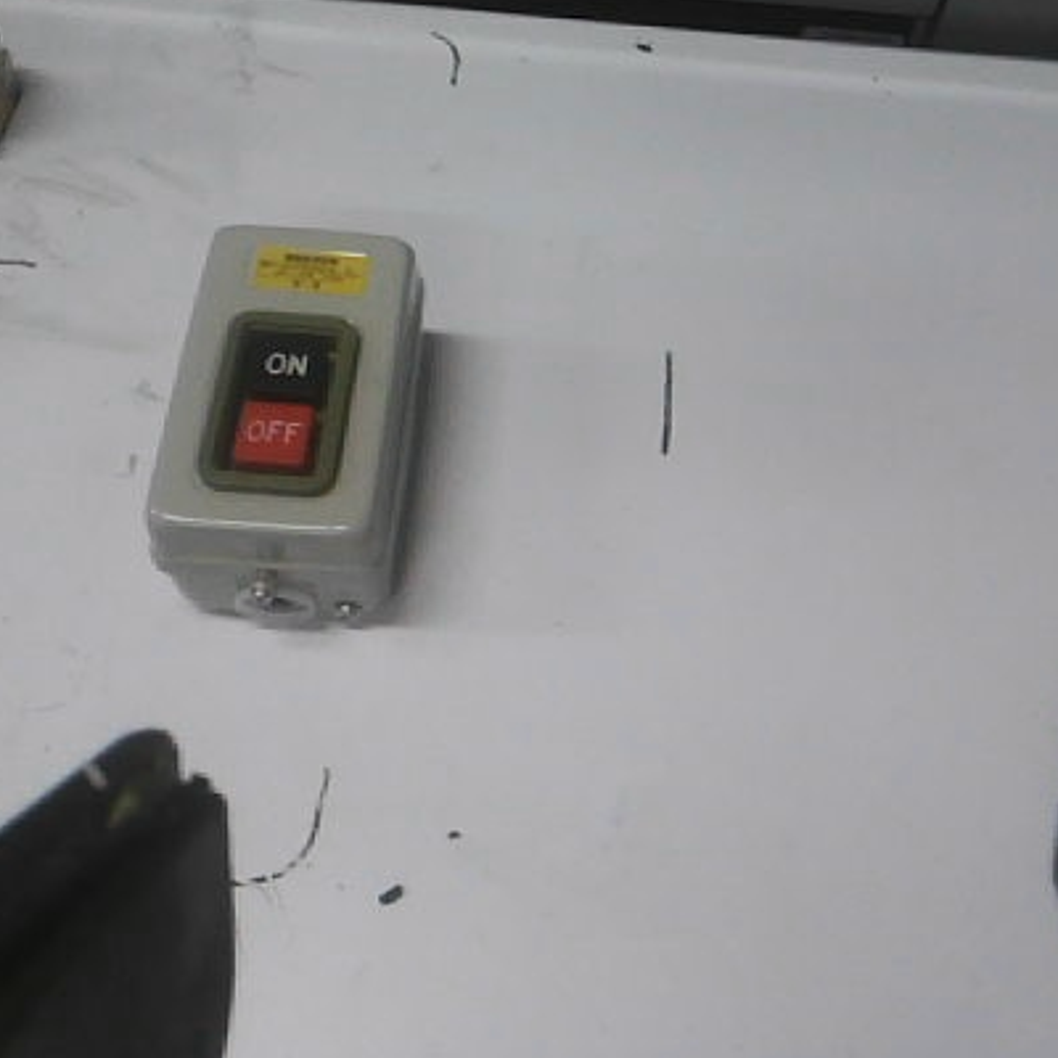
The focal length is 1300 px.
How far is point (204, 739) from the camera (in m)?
0.334
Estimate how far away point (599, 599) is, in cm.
36.2
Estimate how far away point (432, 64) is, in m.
0.464
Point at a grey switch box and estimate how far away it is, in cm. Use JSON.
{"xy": [289, 424], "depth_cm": 32.2}
